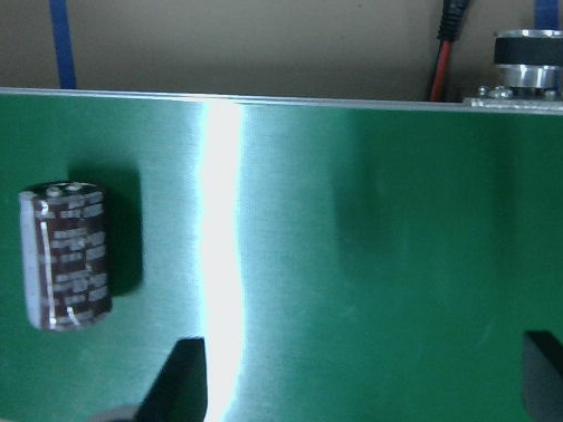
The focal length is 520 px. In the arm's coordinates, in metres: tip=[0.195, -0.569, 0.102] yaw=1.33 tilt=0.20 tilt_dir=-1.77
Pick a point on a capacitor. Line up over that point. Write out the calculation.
Capacitor: pixel (67, 294)
Where the gripper would land: (372, 303)
Gap right in the picture ≈ -0.112 m
Gap up in the picture ≈ 0.004 m
Picture right, in the arm's axes = (cos(yaw), sin(yaw)) = (cos(1.33), sin(1.33)) = (0.238, 0.971)
Picture up, in the arm's axes = (-sin(yaw), cos(yaw)) = (-0.971, 0.238)
Move = gap right × picture right + gap up × picture up = -0.112 × (0.238, 0.971) + 0.004 × (-0.971, 0.238) = (-0.031, -0.108) m
Target = tip + move = (0.195, -0.569) + (-0.031, -0.108) = (0.164, -0.677) m
Length of the move = √((-0.031)² + (-0.108)²) = 0.112 m
Lined up already (within 0.02 m)? 0.112 ≥ 0.02, so no
